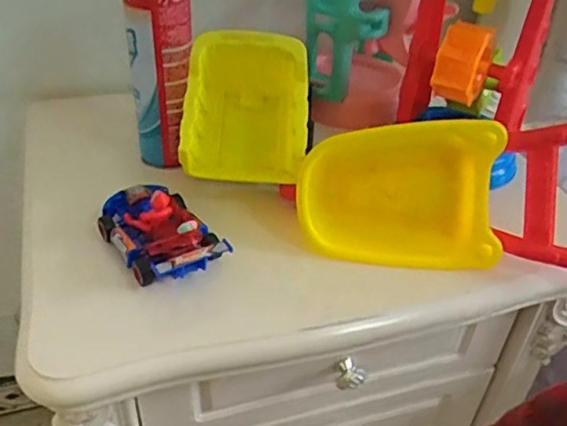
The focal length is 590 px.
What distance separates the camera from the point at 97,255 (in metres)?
0.528

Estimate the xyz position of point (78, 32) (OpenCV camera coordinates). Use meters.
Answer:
(-0.264, -0.231, 0.752)

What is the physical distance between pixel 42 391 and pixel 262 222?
0.247 m

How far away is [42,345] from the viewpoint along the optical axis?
0.443 meters

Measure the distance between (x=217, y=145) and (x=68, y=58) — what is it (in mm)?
311

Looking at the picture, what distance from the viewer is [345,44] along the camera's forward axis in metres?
0.658

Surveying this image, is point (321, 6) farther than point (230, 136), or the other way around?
point (321, 6)

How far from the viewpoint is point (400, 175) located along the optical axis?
0.540 m

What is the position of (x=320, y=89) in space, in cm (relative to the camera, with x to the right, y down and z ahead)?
(4.6, -15.2, 71.7)

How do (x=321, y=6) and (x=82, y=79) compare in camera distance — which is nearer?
(x=321, y=6)

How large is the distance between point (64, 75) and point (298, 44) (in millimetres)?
392

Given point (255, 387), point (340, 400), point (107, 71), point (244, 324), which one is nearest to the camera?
point (244, 324)

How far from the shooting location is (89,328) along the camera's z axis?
0.464 metres

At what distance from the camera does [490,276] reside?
0.528 m

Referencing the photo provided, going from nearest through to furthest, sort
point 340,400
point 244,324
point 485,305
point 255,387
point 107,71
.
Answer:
point 244,324 < point 485,305 < point 255,387 < point 340,400 < point 107,71

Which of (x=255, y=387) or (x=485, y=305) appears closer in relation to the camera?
(x=485, y=305)

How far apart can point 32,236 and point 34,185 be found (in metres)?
0.082

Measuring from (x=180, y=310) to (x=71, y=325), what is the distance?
0.085 meters

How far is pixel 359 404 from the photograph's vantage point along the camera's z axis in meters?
0.655

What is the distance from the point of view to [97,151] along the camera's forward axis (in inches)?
26.68

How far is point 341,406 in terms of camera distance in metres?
0.647

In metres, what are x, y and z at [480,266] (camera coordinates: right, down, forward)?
(0.178, 0.048, 0.531)

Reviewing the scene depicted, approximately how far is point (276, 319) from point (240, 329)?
3.1cm
